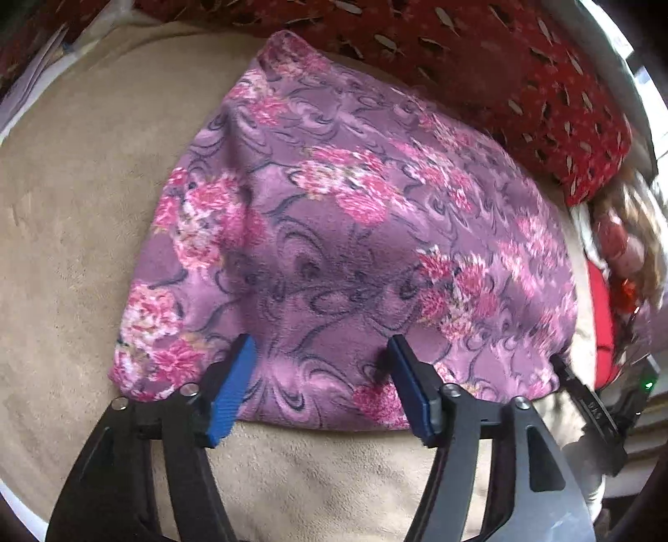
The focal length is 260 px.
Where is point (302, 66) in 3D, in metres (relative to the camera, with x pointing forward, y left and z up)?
(0.150, 0.018, 0.158)

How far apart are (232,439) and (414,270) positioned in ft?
0.352

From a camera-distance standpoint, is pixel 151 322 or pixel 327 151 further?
pixel 327 151

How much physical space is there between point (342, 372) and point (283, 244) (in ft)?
0.183

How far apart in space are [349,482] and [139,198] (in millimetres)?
174

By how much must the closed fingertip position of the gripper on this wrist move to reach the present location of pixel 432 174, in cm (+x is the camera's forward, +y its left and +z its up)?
(1.5, -6.9, 9.7)

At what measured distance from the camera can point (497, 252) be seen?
0.456 ft

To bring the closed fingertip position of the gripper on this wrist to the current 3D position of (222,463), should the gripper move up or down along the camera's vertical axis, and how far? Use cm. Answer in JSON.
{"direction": "down", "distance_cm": 4.4}

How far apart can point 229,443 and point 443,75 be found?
1.478 ft

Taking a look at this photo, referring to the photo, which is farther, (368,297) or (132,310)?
(368,297)

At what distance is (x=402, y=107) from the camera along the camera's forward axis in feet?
0.570

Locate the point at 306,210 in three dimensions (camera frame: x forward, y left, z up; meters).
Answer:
(0.100, 0.008, 0.025)

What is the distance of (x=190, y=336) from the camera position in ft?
0.279

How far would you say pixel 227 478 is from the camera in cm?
7.4

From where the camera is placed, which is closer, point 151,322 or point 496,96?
point 151,322

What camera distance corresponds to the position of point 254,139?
108 millimetres

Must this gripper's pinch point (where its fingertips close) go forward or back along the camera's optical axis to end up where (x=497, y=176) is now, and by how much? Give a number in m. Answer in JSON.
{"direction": "forward", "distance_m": 0.055}

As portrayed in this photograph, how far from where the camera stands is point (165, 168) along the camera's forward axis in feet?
0.369

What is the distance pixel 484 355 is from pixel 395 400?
7.0 centimetres

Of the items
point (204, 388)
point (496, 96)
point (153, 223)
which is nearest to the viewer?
point (204, 388)

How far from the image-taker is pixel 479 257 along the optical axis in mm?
126

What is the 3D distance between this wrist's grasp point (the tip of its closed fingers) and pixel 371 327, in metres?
0.034

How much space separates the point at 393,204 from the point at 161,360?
0.396 ft

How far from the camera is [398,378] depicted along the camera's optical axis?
0.293ft

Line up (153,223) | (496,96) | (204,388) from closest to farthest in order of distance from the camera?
(204,388), (153,223), (496,96)

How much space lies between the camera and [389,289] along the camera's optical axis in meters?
0.108

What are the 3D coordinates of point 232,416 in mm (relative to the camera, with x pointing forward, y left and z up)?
(69, 30, -47)
